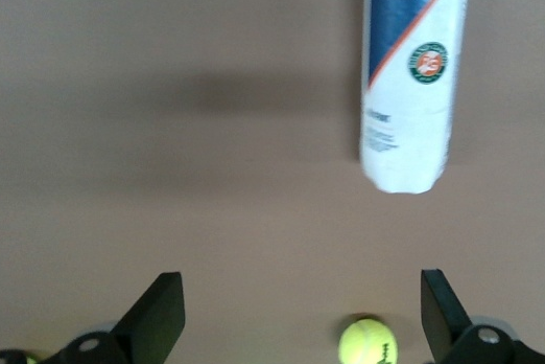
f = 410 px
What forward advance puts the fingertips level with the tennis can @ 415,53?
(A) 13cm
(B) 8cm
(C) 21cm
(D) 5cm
A
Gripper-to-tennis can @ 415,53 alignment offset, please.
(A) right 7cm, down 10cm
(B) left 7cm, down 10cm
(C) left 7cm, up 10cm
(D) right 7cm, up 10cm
D
